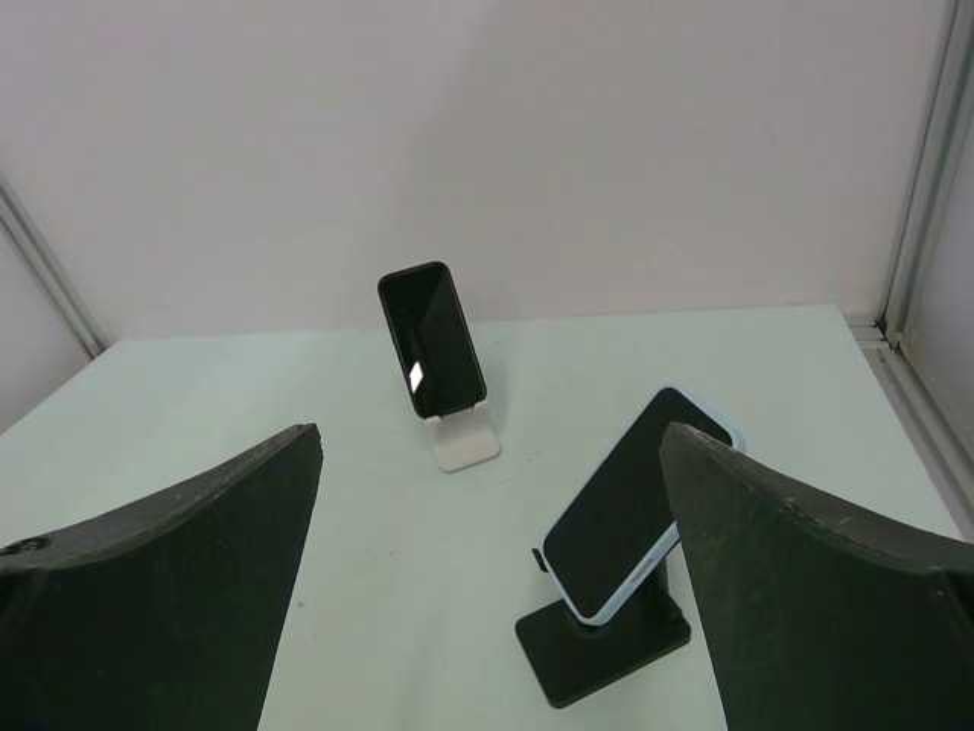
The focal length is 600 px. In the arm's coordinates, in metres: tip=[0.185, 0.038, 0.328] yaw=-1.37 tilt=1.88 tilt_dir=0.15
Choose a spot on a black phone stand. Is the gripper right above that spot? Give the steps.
Black phone stand: pixel (576, 658)
Spot straight below the gripper: below the picture
Offset right in the picture ≈ 0.002 m
Offset up in the picture ≈ 0.124 m
Picture right, in the arm's axes = (cos(yaw), sin(yaw)) = (cos(-1.37), sin(-1.37)) = (0.199, -0.980)
Picture up, in the arm's axes = (-sin(yaw), cos(yaw)) = (0.980, 0.199)
Move = offset right × picture right + offset up × picture up = 0.002 × (0.199, -0.980) + 0.124 × (0.980, 0.199) = (0.122, 0.023) m
Goal = tip + move = (0.185, 0.038) + (0.122, 0.023) = (0.307, 0.061) m
Distance to move = √(0.122² + 0.023²) = 0.124 m
Lined up (within 0.02 m)? 0.124 ≥ 0.02, so no
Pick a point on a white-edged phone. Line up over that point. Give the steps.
White-edged phone: pixel (614, 533)
Spot straight below the gripper: below the picture
Offset right in the picture ≈ 0.038 m
Offset up in the picture ≈ 0.136 m
Picture right, in the arm's axes = (cos(yaw), sin(yaw)) = (cos(-1.37), sin(-1.37)) = (0.199, -0.980)
Picture up, in the arm's axes = (-sin(yaw), cos(yaw)) = (0.980, 0.199)
Move = offset right × picture right + offset up × picture up = 0.038 × (0.199, -0.980) + 0.136 × (0.980, 0.199) = (0.141, -0.010) m
Goal = tip + move = (0.185, 0.038) + (0.141, -0.010) = (0.326, 0.028) m
Distance to move = √(0.141² + (-0.010)²) = 0.141 m
Lined up to begin with (within 0.02 m)? 0.141 ≥ 0.02, so no
